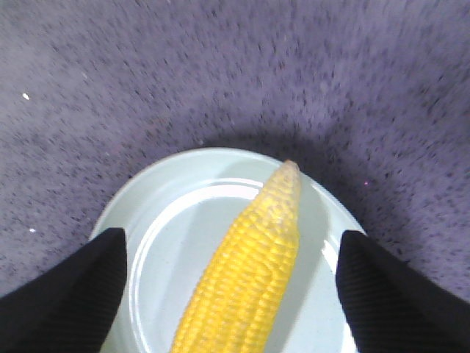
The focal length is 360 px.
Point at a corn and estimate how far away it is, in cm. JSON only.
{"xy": [229, 316], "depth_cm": 17.7}
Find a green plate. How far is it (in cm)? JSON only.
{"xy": [177, 209], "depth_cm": 23.6}
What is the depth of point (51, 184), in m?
0.286
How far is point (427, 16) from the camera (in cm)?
19.7
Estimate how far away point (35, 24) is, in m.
0.297
